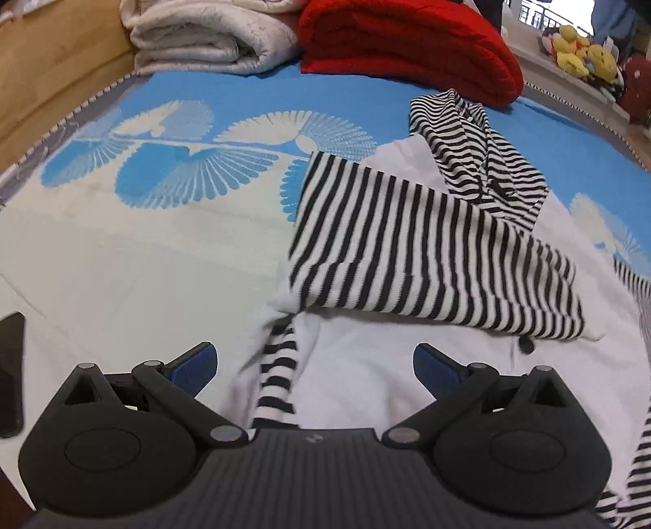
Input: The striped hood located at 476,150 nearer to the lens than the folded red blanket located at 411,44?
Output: yes
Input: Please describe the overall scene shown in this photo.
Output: A white garment with black-and-white striped parts is spread out on a bed with a blue and cream patterned cover. Folded bedding lies at the far side, and soft toys sit near a window in the background. The two black jaws of a gripper are visible in the foreground.
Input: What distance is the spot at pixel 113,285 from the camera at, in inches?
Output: 11.0 inches
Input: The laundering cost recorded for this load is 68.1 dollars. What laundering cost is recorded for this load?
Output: The recorded laundering cost is 68.1 dollars.
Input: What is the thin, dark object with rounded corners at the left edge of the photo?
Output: Apparently a mobile phone
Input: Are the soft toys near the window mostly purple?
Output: No, they are mostly yellow.
